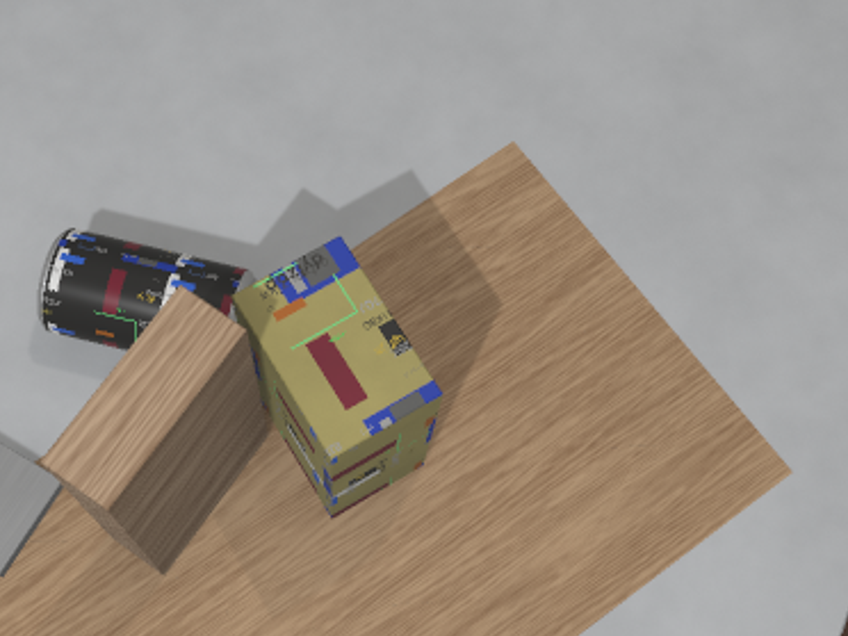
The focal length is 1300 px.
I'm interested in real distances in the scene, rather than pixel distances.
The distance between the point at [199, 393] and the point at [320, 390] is 72 mm.
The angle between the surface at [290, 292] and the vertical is 90 degrees.
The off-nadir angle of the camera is 20 degrees.
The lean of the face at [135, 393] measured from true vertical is 90 degrees.
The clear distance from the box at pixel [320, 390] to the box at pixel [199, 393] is 7 mm.
